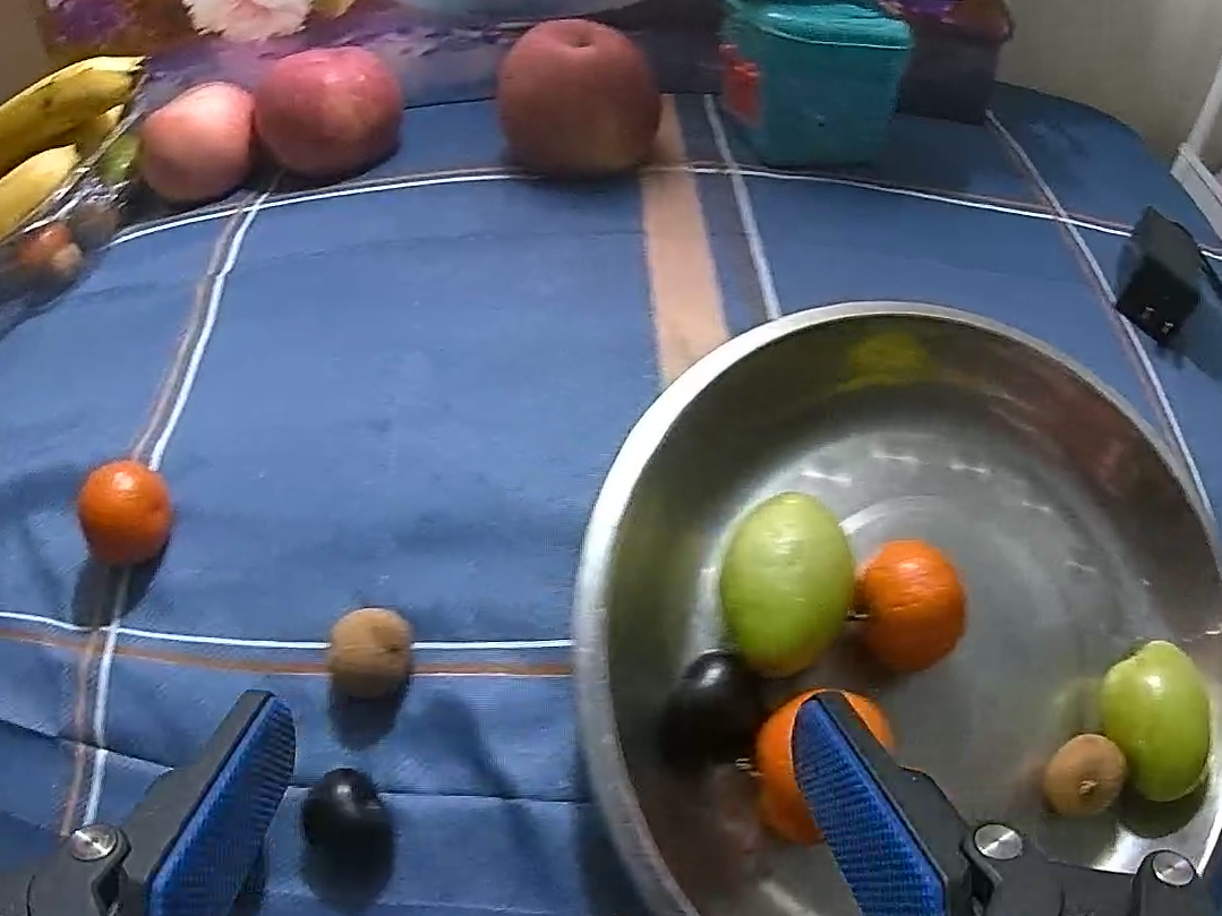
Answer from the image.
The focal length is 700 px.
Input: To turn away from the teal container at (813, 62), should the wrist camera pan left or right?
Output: left
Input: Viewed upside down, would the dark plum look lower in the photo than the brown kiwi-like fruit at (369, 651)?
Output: no
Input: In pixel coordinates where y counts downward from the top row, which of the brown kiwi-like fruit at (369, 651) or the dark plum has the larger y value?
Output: the dark plum
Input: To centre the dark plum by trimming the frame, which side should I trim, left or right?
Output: right
